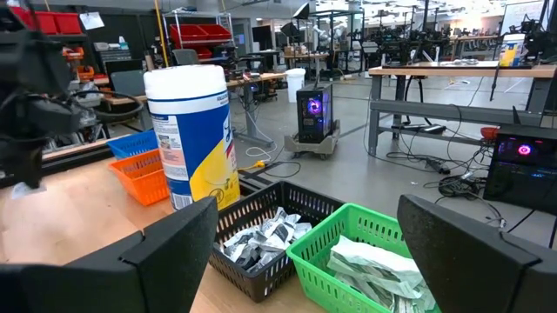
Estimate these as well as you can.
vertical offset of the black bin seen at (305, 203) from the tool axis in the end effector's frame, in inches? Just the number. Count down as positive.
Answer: 5.3
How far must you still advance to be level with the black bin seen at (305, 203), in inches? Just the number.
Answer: 9.3
